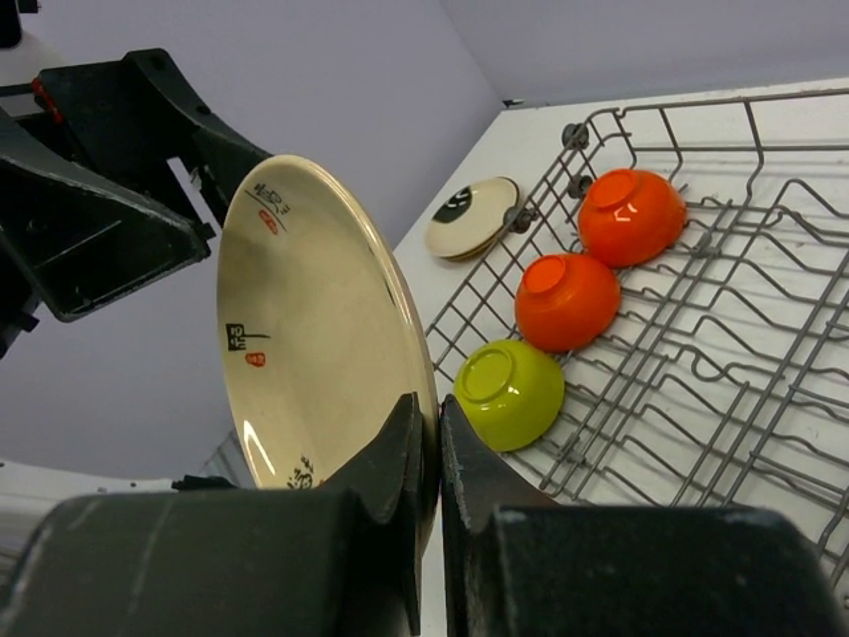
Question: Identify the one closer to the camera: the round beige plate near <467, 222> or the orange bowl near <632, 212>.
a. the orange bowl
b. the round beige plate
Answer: a. the orange bowl

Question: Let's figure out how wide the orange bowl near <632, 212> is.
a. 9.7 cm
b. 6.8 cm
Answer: a. 9.7 cm

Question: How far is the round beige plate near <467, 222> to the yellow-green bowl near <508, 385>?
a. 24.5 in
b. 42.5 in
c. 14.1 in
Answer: c. 14.1 in

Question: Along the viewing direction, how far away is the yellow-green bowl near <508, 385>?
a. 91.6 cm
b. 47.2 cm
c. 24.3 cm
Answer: b. 47.2 cm

